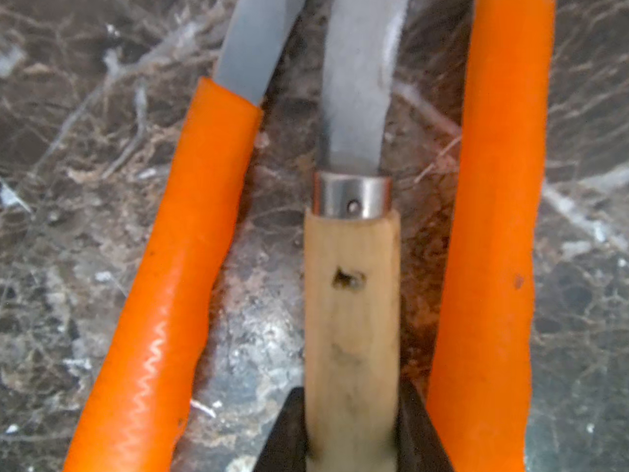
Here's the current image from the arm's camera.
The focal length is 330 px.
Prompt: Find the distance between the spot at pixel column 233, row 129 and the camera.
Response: 7.6 centimeters

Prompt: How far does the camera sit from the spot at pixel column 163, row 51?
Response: 8.2 centimeters

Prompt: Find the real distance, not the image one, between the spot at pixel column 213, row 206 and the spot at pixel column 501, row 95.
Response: 6.6 centimeters

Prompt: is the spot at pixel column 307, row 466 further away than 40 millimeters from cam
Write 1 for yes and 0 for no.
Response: 1

